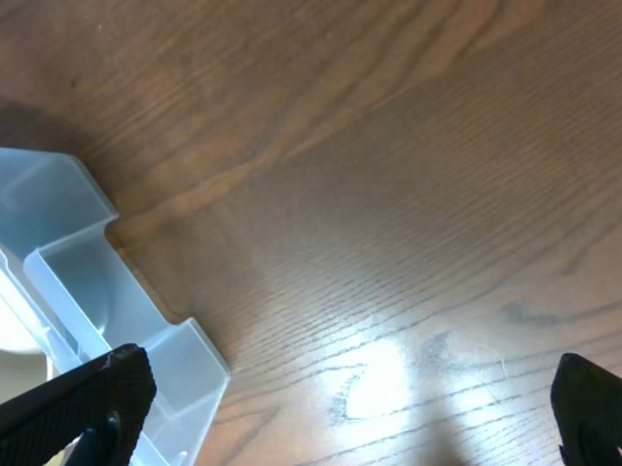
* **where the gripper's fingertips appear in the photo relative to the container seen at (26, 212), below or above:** below
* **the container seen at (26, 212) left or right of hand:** left
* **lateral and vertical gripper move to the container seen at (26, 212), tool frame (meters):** 0.21 to the left, then 0.03 down
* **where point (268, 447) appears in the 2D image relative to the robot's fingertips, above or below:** below
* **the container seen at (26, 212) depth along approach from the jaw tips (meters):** 0.18
